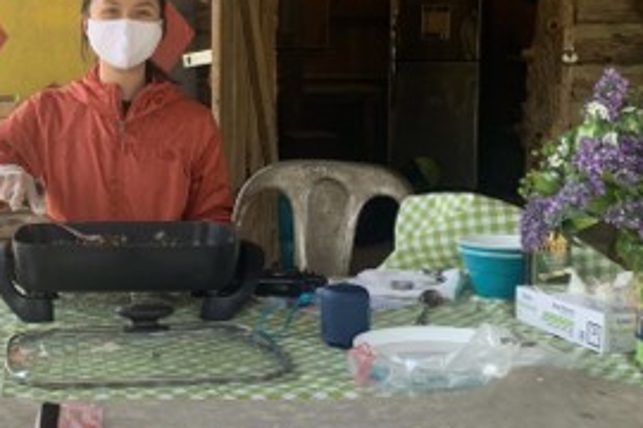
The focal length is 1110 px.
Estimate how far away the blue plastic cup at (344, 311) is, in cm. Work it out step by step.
Opposite edges: (344, 281), (344, 349)
Real size ≈ 13.9 cm
Size in the image = 349 - 281 = 68 px
Distance from the camera = focal length · real size / size in the image = 1110 · 13.9 / 68 = 226.9 cm
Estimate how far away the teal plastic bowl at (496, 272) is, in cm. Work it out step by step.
Opposite edges: (460, 262), (526, 262)
Real size ≈ 15.5 cm
Size in the image = 526 - 460 = 66 px
Distance from the camera = focal length · real size / size in the image = 1110 · 15.5 / 66 = 260.7 cm
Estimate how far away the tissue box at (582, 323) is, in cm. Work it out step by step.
Opposite edges: (515, 303), (634, 335)
Real size ≈ 24.9 cm
Size in the image = √((634 - 515)² + (335 - 303)²) = 123 px
Distance from the camera = focal length · real size / size in the image = 1110 · 24.9 / 123 = 224.7 cm
